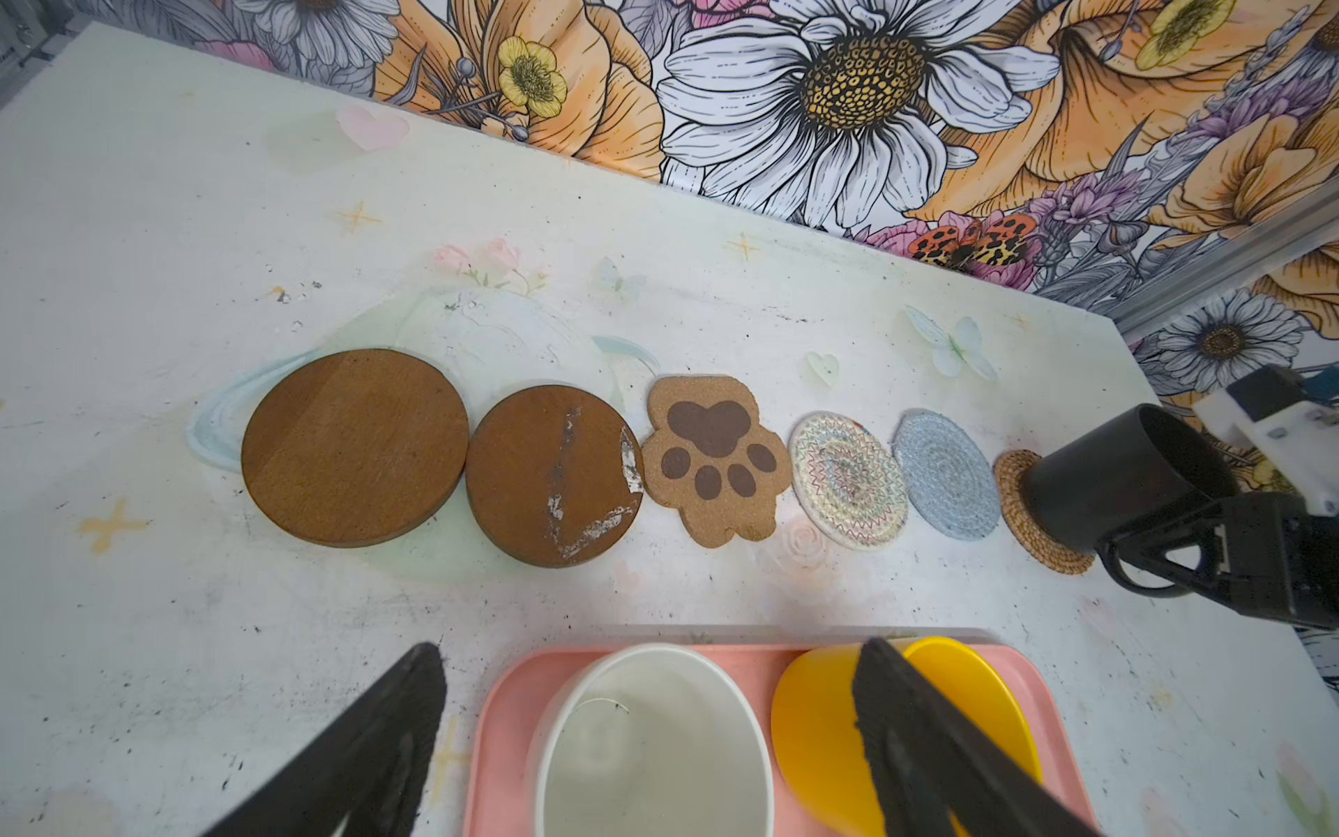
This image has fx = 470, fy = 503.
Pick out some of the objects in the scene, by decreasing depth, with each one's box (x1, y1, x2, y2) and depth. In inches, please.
1. brown cork coaster: [993, 449, 1094, 575], 17.2 in
2. multicolored woven coaster: [893, 411, 1001, 541], 15.8 in
3. multicolored woven coaster: [789, 413, 907, 550], 14.3 in
4. paw-shaped coaster: [642, 376, 792, 548], 13.2 in
5. brown cork coaster: [466, 385, 643, 568], 11.2 in
6. round wooden coaster: [241, 349, 469, 547], 10.2 in
7. white cup: [530, 644, 774, 837], 9.1 in
8. yellow cup: [771, 637, 1041, 837], 8.8 in
9. pink tray: [464, 644, 1096, 837], 8.5 in

